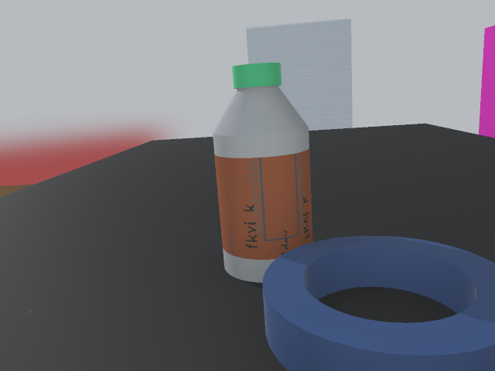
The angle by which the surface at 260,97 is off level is 56°.
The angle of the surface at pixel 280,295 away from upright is 90°.
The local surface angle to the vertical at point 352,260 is 0°.
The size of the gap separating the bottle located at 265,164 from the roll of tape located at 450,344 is 0.3 inches.
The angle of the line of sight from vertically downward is 77°.
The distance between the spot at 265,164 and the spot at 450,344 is 5.0 inches.
